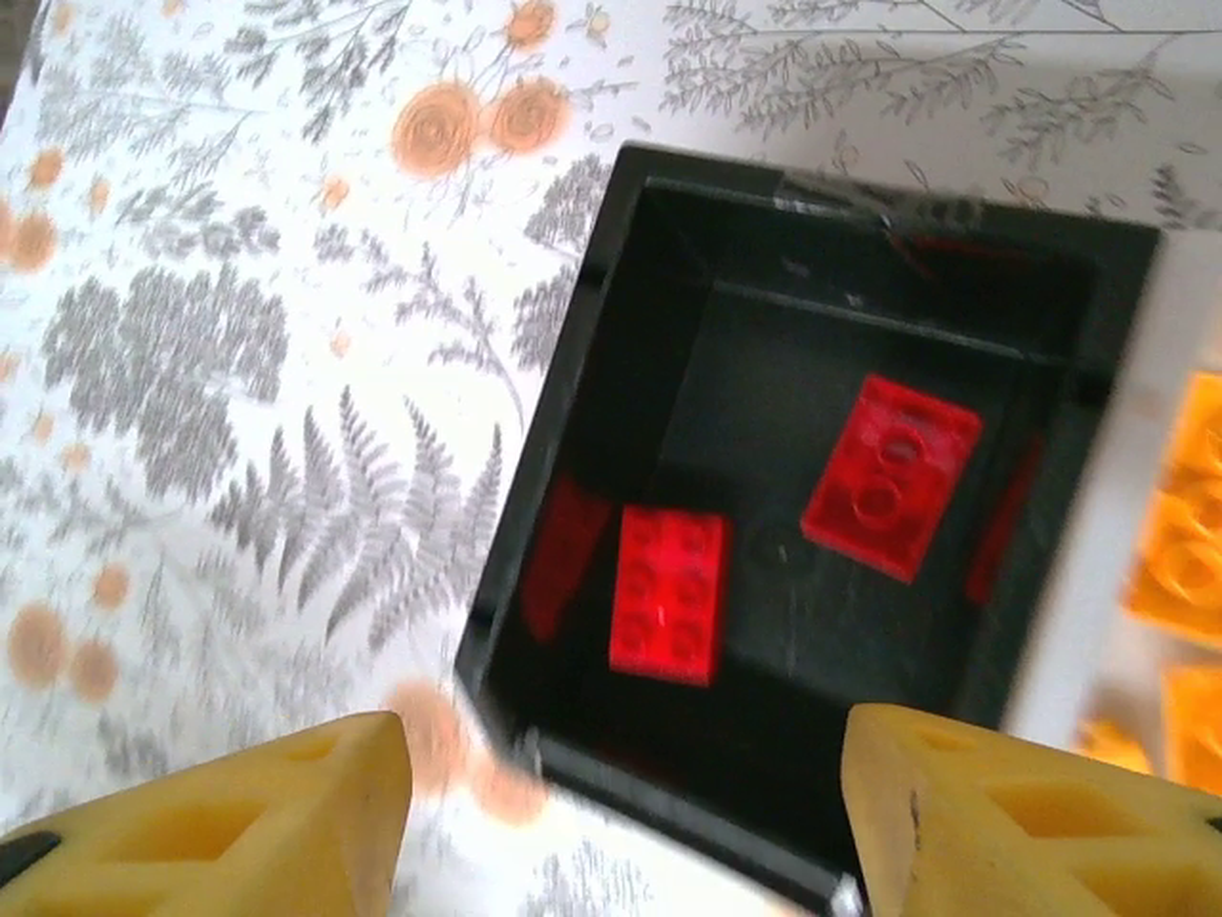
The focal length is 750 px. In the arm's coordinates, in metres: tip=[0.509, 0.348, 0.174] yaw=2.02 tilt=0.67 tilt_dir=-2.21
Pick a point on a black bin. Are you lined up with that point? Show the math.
Black bin: pixel (575, 365)
Spot straight below the gripper: (785, 636)
Error right in the picture ~ -0.038 m
Error up in the picture ~ 0.071 m
Picture right, in the arm's axes = (cos(yaw), sin(yaw)) = (cos(2.02), sin(2.02)) = (-0.434, 0.901)
Picture up, in the arm's axes = (-sin(yaw), cos(yaw)) = (-0.901, -0.434)
Move = error right * picture right + error up * picture up = -0.038 * (-0.434, 0.901) + 0.071 * (-0.901, -0.434) = (-0.047, -0.065) m
Target = tip + move = (0.509, 0.348) + (-0.047, -0.065) = (0.462, 0.283) m
Length of the move = sqrt((-0.047)**2 + (-0.065)**2) = 0.080 m
Lined up (within 0.02 m)? 0.080 >= 0.02, so no
